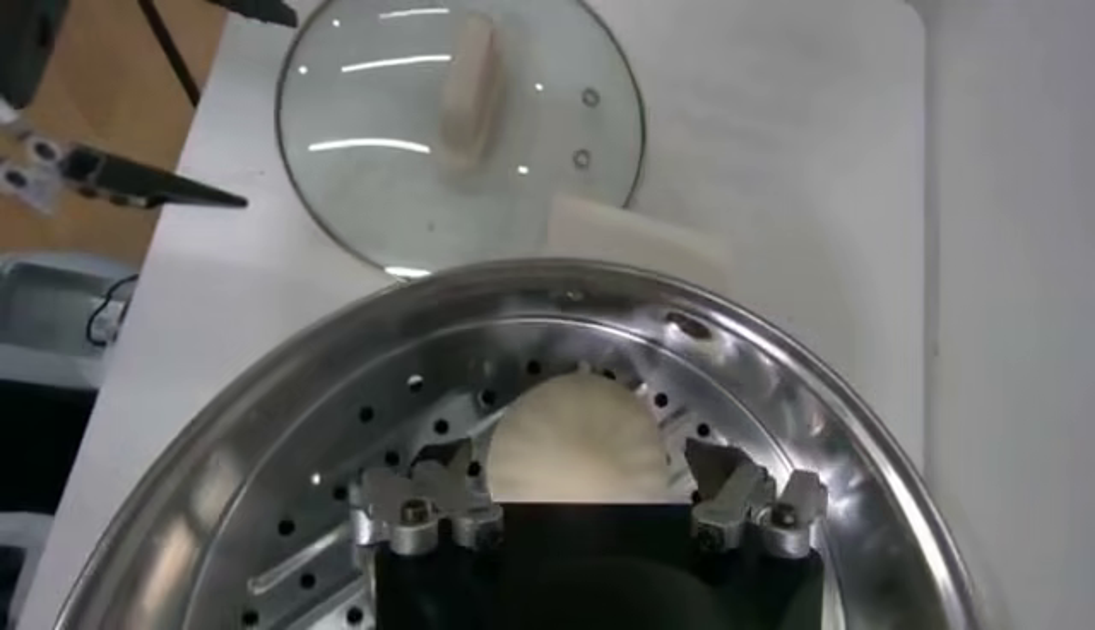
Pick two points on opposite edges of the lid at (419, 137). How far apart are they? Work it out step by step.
Actual size ≈ 27.6 cm
Edges: (279, 137), (642, 137)
Apparent size = 642 − 279 = 363 px
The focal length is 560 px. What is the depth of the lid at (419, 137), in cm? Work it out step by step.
Depth = focal length × actual size / apparent size = 560 × 27.6 / 363 = 42.6 cm
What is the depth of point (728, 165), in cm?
46.2
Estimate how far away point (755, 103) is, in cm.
47.8
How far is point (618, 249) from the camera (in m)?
0.426
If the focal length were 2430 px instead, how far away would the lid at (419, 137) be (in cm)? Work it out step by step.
Depth = focal length × actual size / apparent size = 2430 × 27.6 / 363 = 184.8 cm
